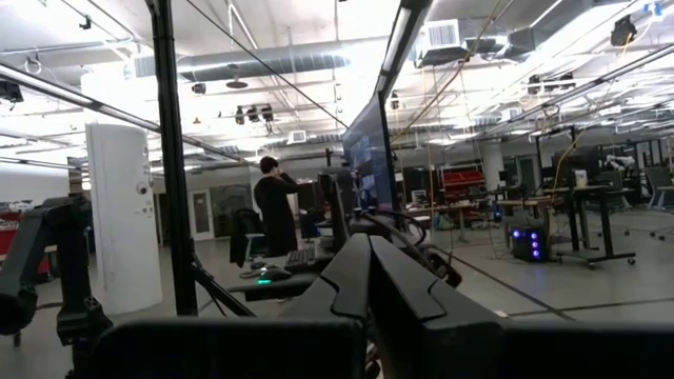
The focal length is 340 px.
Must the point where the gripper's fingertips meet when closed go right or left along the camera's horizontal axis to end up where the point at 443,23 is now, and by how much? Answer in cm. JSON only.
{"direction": "right", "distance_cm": 108.6}

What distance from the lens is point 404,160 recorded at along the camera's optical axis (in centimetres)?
532.1

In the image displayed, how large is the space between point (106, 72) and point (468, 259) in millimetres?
5012

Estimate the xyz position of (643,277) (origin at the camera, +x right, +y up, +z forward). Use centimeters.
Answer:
(313.8, -88.1, 347.3)

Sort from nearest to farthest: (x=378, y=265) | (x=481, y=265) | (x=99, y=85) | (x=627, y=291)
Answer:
(x=378, y=265) < (x=627, y=291) < (x=99, y=85) < (x=481, y=265)

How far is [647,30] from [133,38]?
17.784 ft

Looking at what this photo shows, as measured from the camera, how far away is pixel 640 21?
12.041 feet

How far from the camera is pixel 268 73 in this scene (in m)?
3.664

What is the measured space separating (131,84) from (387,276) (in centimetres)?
430.5

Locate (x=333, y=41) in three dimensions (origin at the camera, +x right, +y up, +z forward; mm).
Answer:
(-37, 1547, 3533)

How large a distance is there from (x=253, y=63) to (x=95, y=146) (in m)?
1.839

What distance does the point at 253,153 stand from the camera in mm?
5187

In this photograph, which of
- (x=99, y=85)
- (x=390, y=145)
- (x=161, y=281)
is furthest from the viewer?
(x=161, y=281)

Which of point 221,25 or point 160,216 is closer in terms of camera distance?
point 221,25

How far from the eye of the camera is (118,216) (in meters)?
3.578

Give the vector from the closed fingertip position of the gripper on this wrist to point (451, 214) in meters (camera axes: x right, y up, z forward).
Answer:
(1.843, -0.355, 5.440)

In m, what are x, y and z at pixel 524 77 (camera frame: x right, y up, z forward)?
(2.697, 1.632, 4.879)

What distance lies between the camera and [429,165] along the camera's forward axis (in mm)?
5288

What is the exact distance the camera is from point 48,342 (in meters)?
3.174

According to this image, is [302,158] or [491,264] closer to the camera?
[491,264]

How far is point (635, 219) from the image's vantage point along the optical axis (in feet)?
17.361

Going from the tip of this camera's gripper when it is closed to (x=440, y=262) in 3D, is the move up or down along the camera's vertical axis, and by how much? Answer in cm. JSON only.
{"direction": "down", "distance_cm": 7.0}

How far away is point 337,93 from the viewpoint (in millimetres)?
4875

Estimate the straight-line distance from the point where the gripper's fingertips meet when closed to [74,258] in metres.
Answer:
0.897

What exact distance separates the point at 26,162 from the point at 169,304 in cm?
312.8

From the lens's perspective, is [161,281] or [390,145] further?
[161,281]

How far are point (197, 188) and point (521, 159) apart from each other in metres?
5.002
